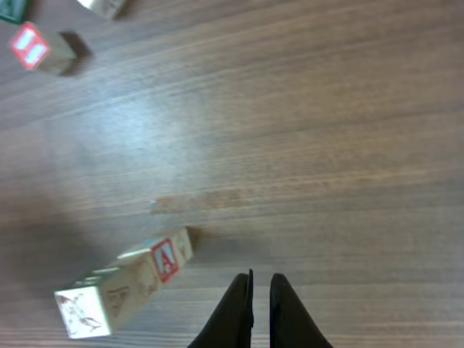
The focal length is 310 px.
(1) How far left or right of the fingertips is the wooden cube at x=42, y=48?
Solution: left: 18.8 centimetres
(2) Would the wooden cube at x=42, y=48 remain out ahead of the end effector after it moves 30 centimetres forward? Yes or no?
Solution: no
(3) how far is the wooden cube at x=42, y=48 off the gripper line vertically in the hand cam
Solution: up: 5.8 centimetres
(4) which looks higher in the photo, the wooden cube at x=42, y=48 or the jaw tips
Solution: the wooden cube at x=42, y=48
